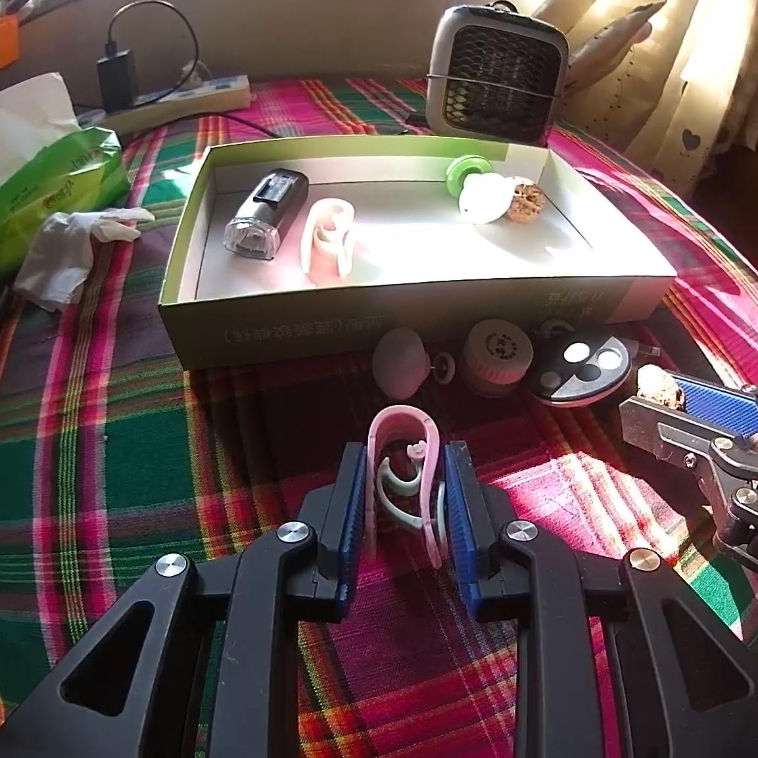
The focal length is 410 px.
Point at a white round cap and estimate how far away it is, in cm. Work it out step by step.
Position in the image: (497, 350)
Edge pixels: (466, 339), (529, 365)
Apparent size = sqrt((529 - 466)^2 + (365 - 339)^2) = 68 px
Actual size ≈ 2.7 cm
Distance = focal length * actual size / apparent size = 410 * 2.7 / 68 = 16.3 cm
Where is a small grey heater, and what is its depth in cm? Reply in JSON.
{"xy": [497, 65], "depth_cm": 26.9}
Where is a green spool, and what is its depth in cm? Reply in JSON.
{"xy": [465, 165], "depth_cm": 23.3}
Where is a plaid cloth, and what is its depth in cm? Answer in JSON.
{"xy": [110, 459], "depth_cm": 11.9}
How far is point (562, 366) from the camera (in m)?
0.157
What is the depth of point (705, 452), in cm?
10.4
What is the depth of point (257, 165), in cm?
22.3
